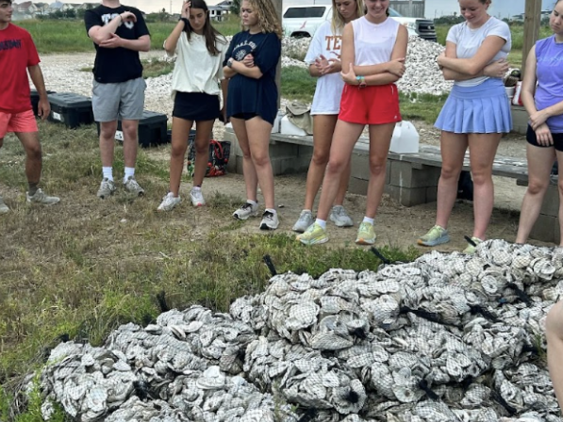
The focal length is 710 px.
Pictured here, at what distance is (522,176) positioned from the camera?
5.82 metres

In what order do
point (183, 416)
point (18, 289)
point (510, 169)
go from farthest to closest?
point (510, 169)
point (18, 289)
point (183, 416)

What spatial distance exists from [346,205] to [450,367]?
3.49m

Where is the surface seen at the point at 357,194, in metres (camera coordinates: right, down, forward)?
(0.73, -0.17, 6.96)

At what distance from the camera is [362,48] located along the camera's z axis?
5.06m

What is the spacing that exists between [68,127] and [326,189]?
5.96 metres

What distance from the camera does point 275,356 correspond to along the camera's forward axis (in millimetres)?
3186

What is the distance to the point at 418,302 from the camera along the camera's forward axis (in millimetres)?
3587

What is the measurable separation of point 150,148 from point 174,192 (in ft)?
10.0

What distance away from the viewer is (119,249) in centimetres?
526

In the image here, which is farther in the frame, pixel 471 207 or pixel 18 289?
pixel 471 207

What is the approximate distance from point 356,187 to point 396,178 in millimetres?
453

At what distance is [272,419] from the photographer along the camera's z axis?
2772mm

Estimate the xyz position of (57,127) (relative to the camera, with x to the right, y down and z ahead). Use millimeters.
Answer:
(-3249, -1213, 10125)

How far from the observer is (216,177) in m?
7.77

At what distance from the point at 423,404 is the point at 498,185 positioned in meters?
5.08

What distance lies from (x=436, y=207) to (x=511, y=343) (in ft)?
11.3

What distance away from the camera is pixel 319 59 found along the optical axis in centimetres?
538

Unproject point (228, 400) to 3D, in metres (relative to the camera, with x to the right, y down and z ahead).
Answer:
(-0.22, 0.77, 2.98)

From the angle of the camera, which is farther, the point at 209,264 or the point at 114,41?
the point at 114,41

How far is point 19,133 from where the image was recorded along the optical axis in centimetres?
607

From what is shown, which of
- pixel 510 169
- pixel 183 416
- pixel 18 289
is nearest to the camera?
pixel 183 416

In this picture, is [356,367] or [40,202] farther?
[40,202]
